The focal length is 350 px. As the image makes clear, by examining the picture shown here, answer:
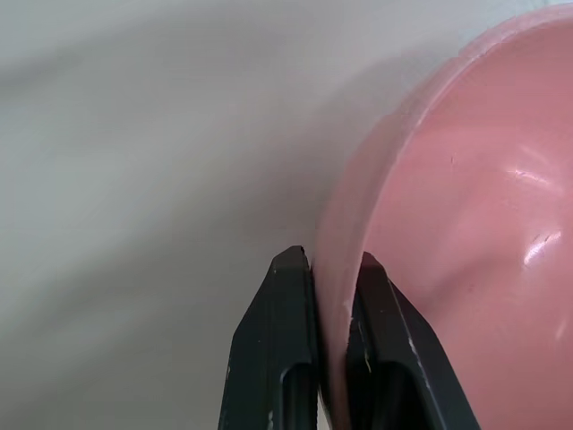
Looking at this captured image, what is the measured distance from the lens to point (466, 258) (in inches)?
4.80

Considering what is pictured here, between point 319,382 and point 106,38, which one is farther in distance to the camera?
point 106,38

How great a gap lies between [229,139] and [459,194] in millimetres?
79

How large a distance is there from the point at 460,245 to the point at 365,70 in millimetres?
73

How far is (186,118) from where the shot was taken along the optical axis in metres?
0.112

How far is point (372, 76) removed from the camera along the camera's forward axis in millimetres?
133

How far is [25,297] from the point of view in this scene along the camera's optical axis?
9.5cm

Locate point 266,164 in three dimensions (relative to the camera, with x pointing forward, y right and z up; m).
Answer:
(0.119, -0.005, 0.018)

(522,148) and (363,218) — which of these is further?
(522,148)

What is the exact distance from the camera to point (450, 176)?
0.373 ft

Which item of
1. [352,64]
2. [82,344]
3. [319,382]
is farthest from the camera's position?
[352,64]

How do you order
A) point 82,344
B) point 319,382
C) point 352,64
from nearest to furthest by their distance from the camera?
point 319,382, point 82,344, point 352,64

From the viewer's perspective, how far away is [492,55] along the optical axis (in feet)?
0.234

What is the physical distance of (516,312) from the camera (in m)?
0.129

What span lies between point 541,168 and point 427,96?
92 mm

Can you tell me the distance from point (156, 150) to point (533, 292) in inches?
5.67

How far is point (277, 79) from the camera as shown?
12.2cm

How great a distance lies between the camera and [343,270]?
64mm

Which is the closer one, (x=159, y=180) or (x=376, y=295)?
(x=376, y=295)

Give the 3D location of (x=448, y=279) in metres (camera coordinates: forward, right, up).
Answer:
(0.119, 0.057, -0.021)

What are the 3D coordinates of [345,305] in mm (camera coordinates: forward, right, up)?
(63, 11, -16)

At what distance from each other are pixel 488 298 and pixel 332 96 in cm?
9.3
